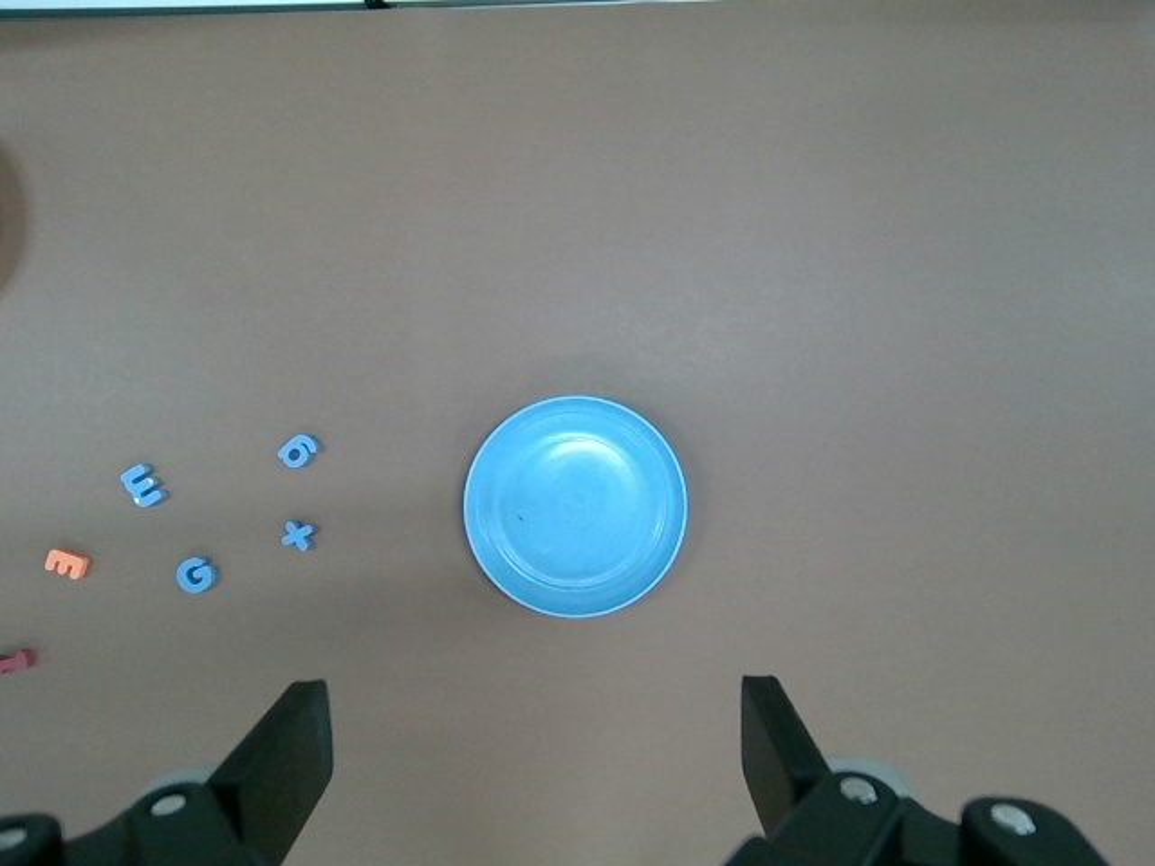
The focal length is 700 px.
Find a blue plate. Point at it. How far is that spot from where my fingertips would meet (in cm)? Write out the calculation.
Where the fingertips would meet: pixel (535, 690), depth ≈ 16.4 cm
Blue plate: pixel (574, 488), depth ≈ 64.0 cm
Ahead = object depth − fingertip depth = 64.0 − 16.4 = 47.6 cm
Right of the fingertips ≈ 0.4 cm
Down from the fingertips ≈ -1.2 cm
Total distance = √(ahead² + right² + down²) = √(47.6² + 0.4² + (-1.2)²) = 47.6 cm
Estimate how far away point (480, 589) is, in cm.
64.4
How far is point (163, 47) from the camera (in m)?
0.619
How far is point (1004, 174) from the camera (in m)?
0.633
